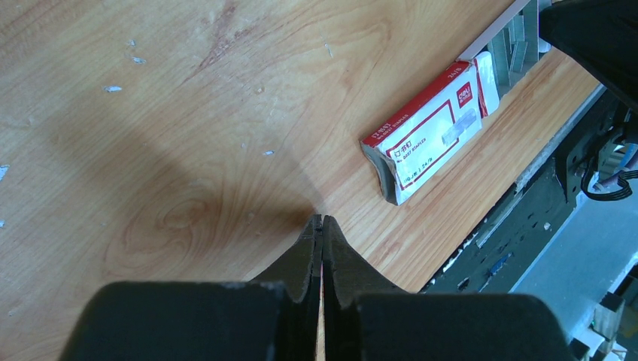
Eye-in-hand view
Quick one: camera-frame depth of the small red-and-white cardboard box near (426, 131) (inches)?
Roughly 6.1 in.
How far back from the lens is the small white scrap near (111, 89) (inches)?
3.7 in, roughly.
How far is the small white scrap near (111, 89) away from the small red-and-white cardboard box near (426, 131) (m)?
Around 0.126 m, point to point.
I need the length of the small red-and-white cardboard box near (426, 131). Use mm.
Roughly 80 mm at its longest.
